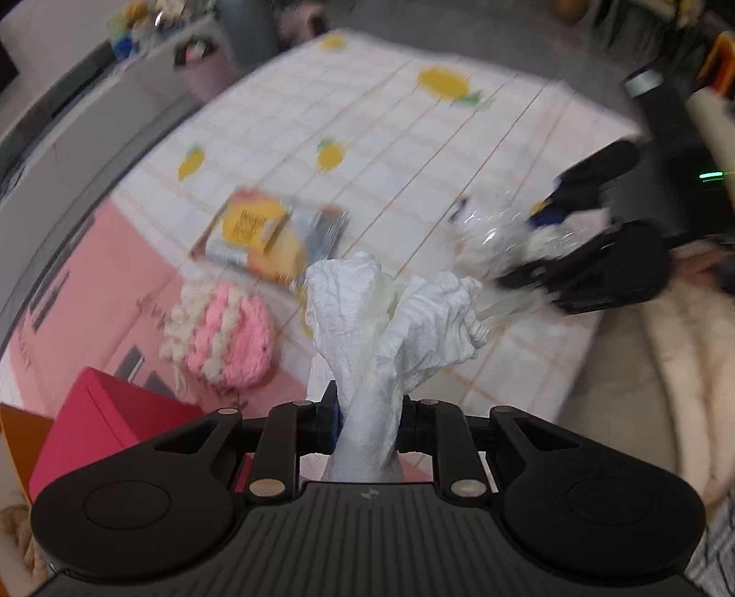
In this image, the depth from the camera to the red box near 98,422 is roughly 10.7 cm.
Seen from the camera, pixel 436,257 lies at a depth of 25.3 cm.
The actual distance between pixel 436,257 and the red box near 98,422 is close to 23.7 cm.
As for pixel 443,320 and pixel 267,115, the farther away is pixel 267,115.
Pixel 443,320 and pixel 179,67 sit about 139.9 cm from each other.
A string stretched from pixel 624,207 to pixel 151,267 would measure 39.1 cm.
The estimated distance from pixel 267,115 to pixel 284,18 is 141.7 cm.
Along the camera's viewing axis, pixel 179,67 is 90.1 cm out.
